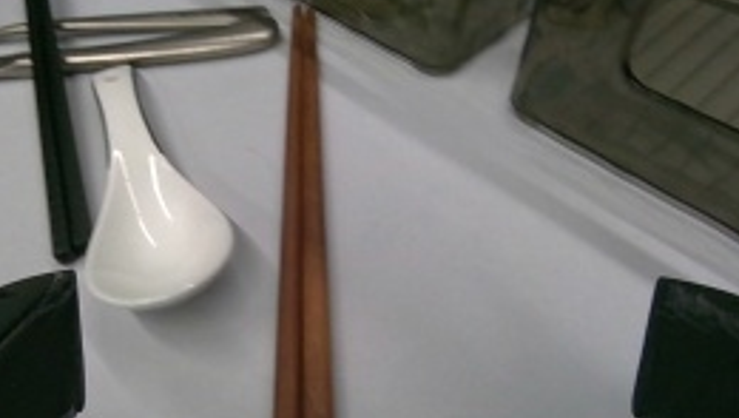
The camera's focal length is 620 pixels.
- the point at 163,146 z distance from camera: 0.217 meters
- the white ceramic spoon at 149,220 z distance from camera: 0.182 meters
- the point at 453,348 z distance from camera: 0.167 meters
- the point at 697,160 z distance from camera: 0.187 meters
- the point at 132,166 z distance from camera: 0.194 meters
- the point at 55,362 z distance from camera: 0.074 meters
